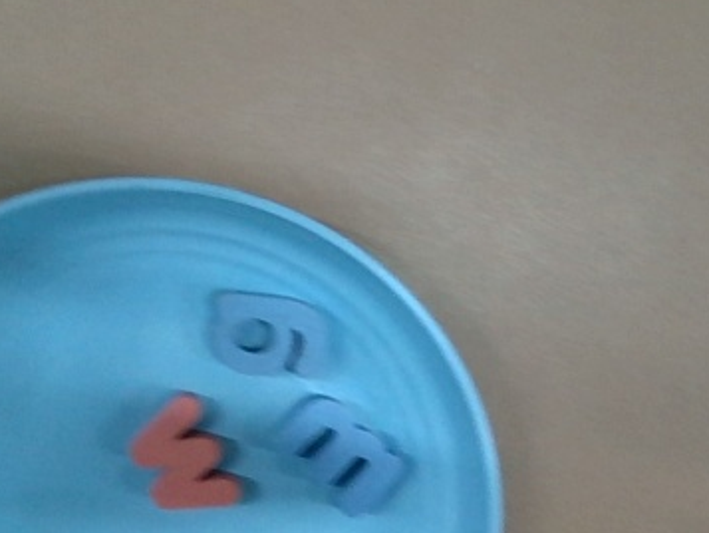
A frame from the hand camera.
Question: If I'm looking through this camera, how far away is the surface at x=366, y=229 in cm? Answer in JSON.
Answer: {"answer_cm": 23.5}

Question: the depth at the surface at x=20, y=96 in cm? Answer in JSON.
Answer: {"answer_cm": 22.4}

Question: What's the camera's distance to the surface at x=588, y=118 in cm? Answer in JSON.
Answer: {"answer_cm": 23.8}

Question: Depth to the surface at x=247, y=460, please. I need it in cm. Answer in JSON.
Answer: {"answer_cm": 23.2}

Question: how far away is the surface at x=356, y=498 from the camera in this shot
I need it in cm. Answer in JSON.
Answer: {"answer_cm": 22.7}

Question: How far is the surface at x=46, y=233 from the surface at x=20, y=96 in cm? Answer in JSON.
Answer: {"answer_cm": 4.3}

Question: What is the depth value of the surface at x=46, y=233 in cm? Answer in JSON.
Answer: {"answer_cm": 21.1}

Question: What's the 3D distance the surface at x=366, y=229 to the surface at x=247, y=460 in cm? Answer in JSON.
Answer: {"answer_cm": 7.9}

